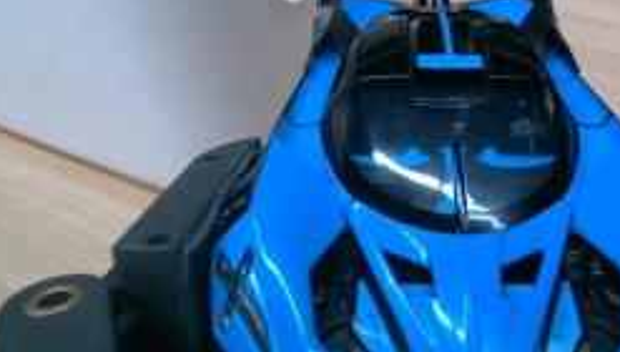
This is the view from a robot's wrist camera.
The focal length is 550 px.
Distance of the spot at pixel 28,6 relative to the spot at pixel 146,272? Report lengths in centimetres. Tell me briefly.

Looks like 16.4 centimeters.

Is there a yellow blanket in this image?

no

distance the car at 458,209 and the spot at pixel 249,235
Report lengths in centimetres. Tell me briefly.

I get 2.7 centimeters.

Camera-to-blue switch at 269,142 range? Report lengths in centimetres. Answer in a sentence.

This image doesn't seem to have a blue switch in it.

